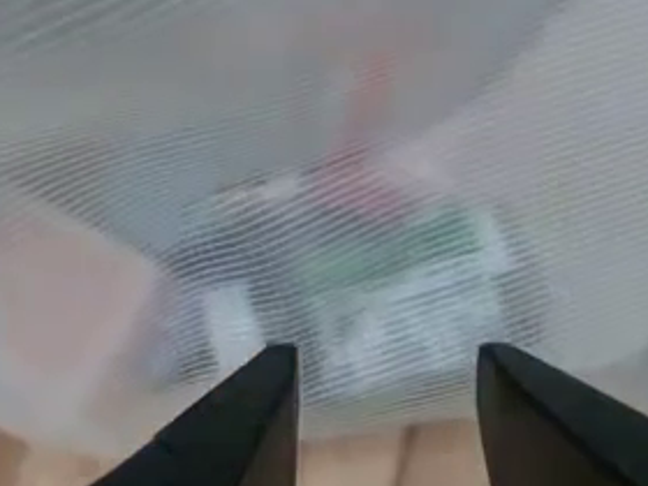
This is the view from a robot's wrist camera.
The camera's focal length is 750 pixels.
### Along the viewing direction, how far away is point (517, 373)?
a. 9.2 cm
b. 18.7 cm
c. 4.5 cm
a.

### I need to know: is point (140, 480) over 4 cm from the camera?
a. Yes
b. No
a.

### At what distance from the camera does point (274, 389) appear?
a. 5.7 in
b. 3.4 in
b.

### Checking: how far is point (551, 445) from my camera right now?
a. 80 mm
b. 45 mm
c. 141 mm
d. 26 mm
a.

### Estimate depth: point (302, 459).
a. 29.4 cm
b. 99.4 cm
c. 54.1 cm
a.

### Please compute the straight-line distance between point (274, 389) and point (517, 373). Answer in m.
0.030 m.

